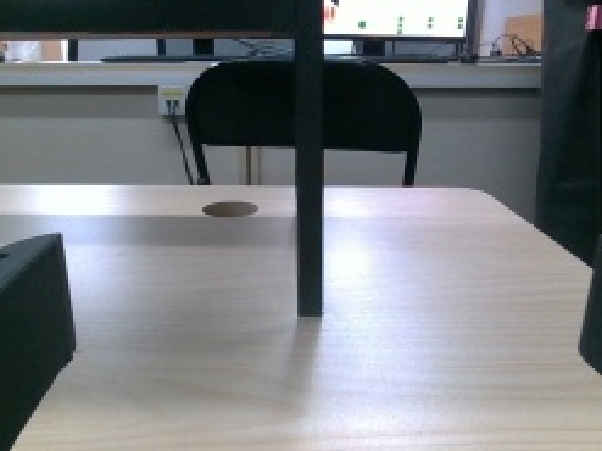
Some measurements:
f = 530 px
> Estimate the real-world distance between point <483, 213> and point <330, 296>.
about 23.5cm
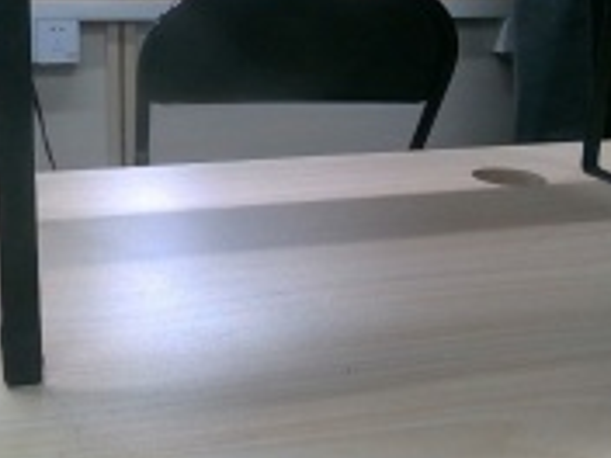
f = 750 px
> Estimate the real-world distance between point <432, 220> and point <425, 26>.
about 65.3cm
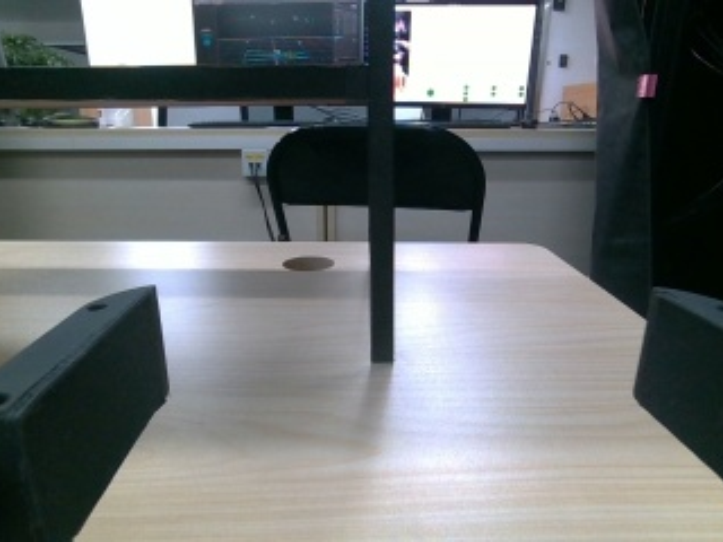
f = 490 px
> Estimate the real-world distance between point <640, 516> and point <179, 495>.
about 17.5cm
